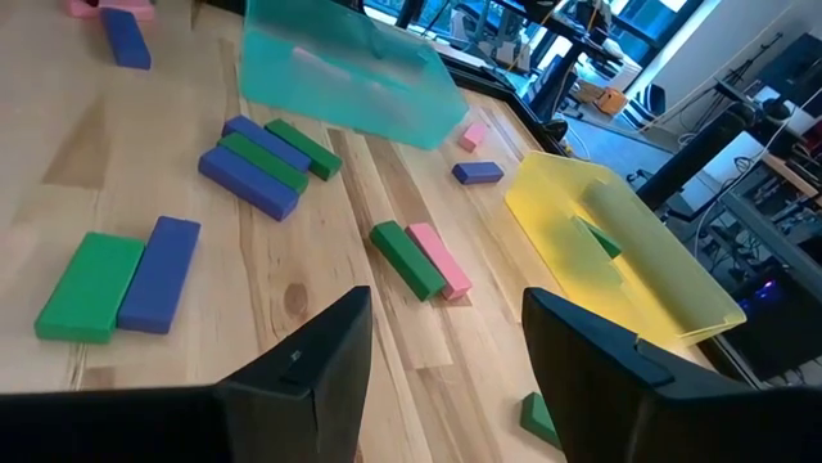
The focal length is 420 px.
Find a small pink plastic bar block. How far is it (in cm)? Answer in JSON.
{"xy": [420, 232], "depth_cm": 37.6}
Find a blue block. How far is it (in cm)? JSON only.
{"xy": [156, 288], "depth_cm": 22.9}
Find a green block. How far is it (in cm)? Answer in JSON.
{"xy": [78, 315], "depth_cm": 20.3}
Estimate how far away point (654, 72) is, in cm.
473.9
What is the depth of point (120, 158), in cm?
29.6
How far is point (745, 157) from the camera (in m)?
3.084
